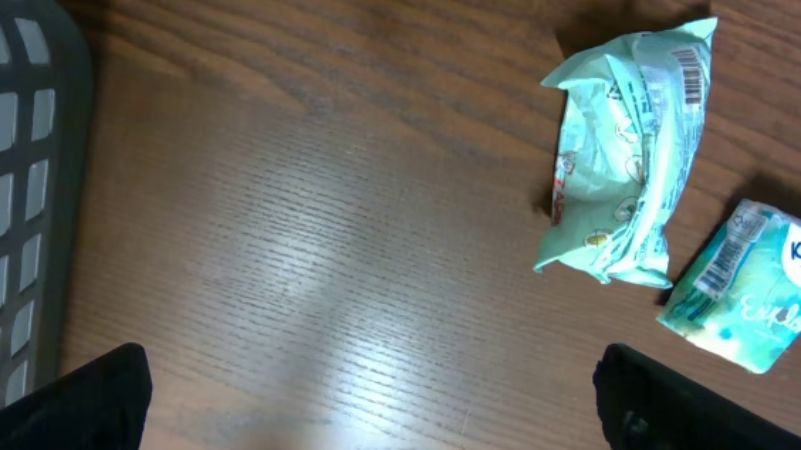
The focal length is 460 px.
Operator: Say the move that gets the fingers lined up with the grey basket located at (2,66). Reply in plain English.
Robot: Roughly 12.8 cm left and 4.7 cm up.
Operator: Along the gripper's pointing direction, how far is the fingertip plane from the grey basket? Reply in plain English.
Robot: About 9.4 cm.
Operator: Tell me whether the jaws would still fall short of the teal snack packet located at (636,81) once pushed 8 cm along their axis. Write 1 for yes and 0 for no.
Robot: 1
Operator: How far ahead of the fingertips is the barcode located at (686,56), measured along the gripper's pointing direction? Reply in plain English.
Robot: That'd be 12.9 cm.
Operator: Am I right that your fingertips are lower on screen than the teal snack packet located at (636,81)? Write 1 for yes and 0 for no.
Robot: 1.
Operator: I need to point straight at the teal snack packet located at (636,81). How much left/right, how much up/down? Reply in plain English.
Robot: You'd go 10.7 cm right and 3.7 cm up.
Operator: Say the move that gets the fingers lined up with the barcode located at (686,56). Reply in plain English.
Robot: About 13.3 cm right and 4.5 cm up.
